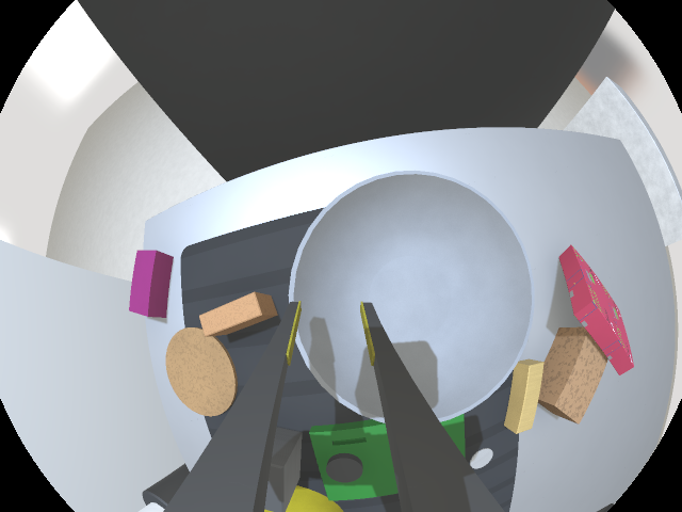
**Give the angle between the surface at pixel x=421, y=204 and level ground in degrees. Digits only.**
55

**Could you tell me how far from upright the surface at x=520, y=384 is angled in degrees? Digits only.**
0

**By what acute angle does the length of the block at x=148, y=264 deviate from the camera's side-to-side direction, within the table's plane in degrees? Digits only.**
88

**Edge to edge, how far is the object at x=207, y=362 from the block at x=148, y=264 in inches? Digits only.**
0.9

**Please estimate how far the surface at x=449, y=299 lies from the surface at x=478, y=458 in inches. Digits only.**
6.3

